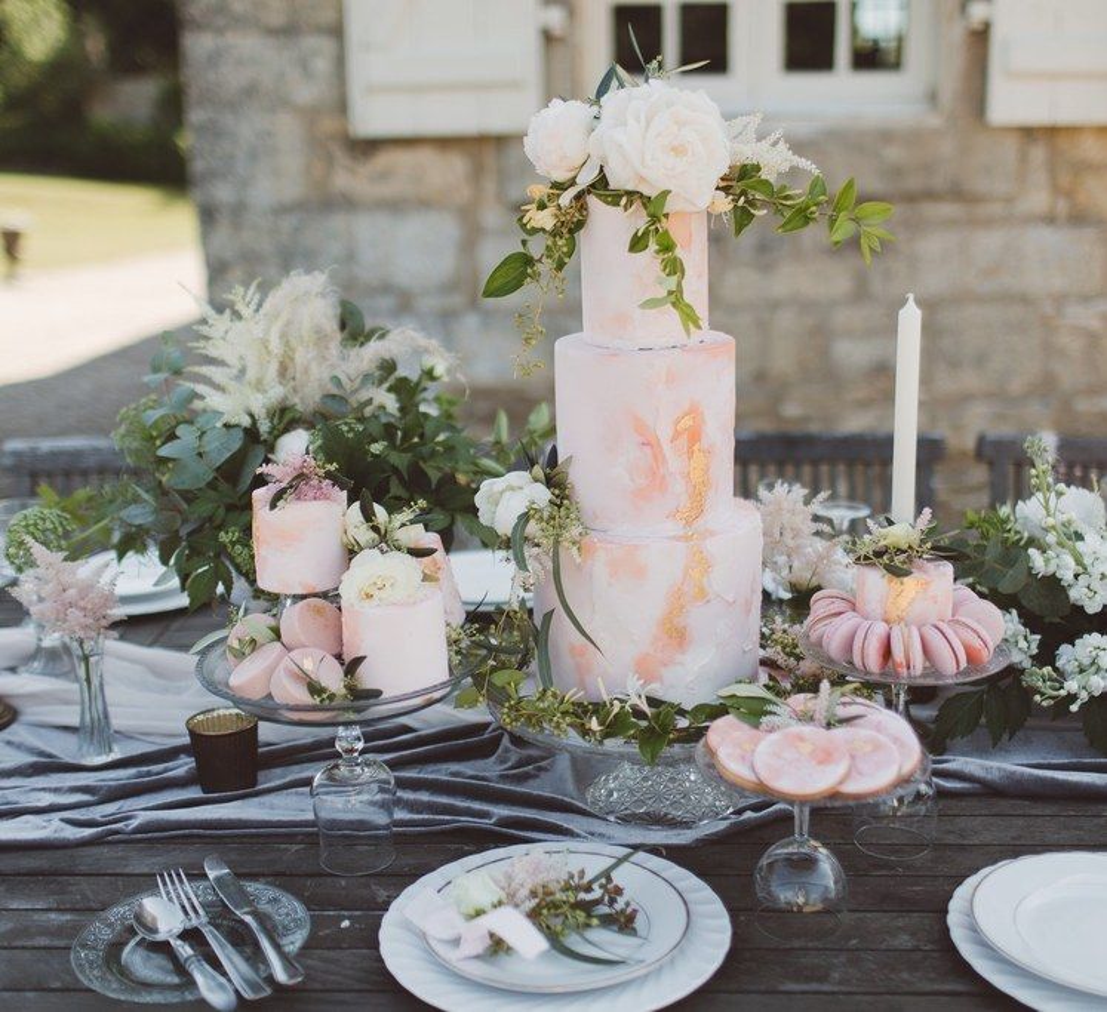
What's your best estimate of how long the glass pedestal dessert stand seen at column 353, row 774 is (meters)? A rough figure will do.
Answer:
0.27 m
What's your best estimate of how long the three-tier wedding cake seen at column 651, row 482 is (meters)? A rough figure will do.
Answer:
0.48 m
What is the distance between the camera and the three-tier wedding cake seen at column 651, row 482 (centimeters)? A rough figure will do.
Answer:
214 cm
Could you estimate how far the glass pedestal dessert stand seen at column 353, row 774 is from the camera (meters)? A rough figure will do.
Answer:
2.12 m
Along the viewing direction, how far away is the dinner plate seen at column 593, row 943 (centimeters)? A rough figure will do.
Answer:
187 cm
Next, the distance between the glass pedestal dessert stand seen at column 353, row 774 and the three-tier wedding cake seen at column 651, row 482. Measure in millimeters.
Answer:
407 mm
